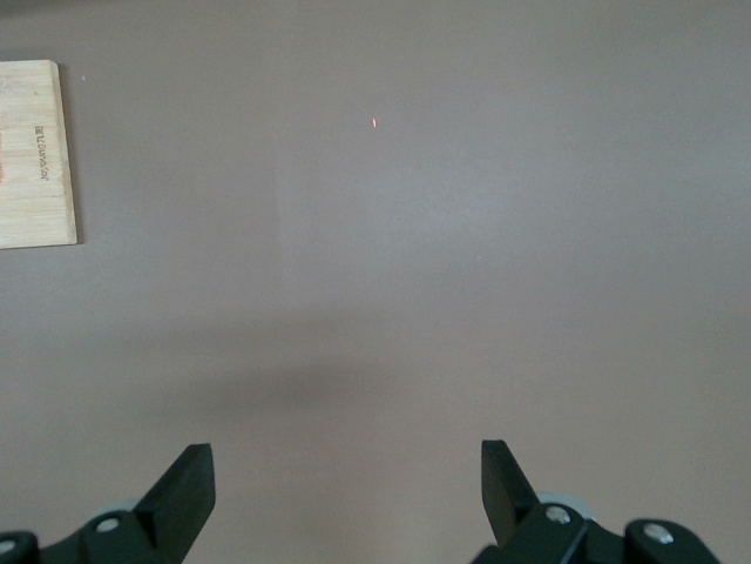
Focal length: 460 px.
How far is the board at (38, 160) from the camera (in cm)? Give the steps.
Actual size ≈ 23.7 cm
Endpoints: (38, 61), (38, 246)
Apparent size = 246 - 61 = 185 px
Depth = focal length * actual size / apparent size = 460 * 23.7 / 185 = 58.9 cm
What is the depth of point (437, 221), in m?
0.62
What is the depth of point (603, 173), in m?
0.62
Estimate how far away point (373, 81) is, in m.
0.60
